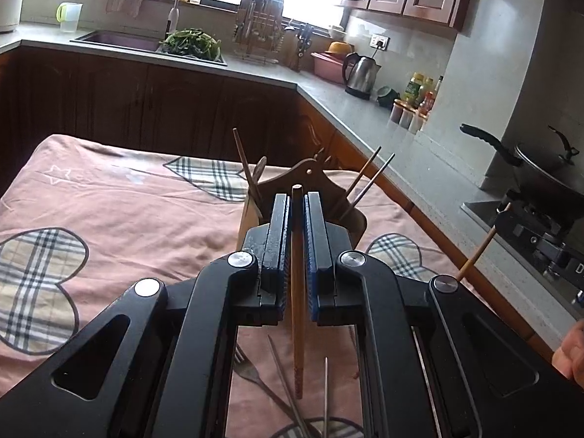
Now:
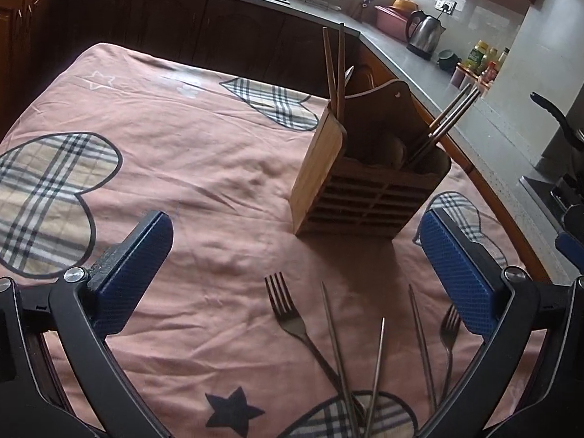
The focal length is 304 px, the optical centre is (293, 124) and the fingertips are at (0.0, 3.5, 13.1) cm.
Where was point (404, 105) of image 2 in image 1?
[317, 177]
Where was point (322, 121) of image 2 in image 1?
[246, 205]
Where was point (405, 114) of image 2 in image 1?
[320, 184]
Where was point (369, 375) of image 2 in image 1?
[319, 405]
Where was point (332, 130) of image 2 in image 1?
[252, 214]
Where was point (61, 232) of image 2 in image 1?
[50, 316]
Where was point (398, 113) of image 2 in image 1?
[312, 188]
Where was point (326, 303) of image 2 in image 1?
[273, 351]
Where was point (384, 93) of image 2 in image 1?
[296, 173]
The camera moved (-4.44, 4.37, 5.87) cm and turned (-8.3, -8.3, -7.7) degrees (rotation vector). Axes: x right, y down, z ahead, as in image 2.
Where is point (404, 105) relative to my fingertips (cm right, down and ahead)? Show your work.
Match in image 1: (317, 177)
Lens distortion: too large to triangulate
Depth ≈ 32.5 cm
Right of the camera ≈ 12.5 cm
Down from the camera ≈ -2.2 cm
From the fingertips = (right, down, depth) - fingertips = (12.5, -2.2, 32.5) - (0.0, 3.5, 13.1) = (12.5, -5.7, 19.4) cm
Between the fingers? no
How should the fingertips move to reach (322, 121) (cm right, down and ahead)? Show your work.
Match in image 1: (246, 205)
Lens distortion: too large to triangulate
Depth ≈ 31.6 cm
Right of the camera = (x - centre x) · depth / focal length = (322 - 293) · 31.6 / 304 = 3.0 cm
Down from the camera = (y - centre y) · depth / focal length = (121 - 124) · 31.6 / 304 = -0.3 cm
From the fingertips = (right, down, depth) - fingertips = (3.0, -0.3, 31.6) - (0.0, 3.5, 13.1) = (3.0, -3.8, 18.5) cm
Between the fingers? no
